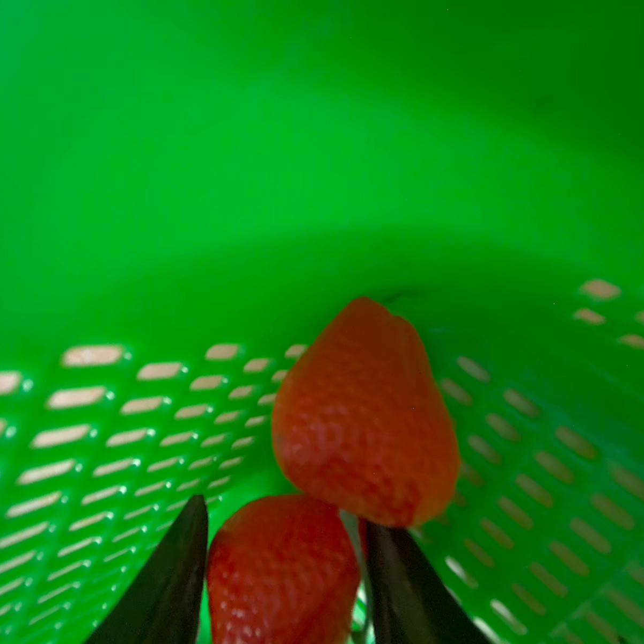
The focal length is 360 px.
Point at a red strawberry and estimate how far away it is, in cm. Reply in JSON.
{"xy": [362, 425], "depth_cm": 7.0}
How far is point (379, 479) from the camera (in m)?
0.069
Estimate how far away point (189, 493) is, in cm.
11.0
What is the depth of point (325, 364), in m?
0.076
